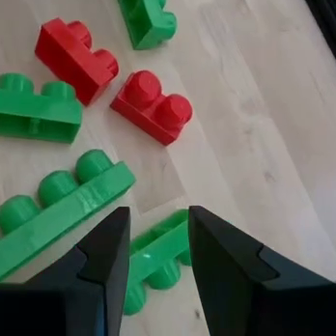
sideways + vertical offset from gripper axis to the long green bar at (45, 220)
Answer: Left: 64 mm, down: 48 mm.
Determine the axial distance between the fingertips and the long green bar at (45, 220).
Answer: 78 mm.
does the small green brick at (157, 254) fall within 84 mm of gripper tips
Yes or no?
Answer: No.
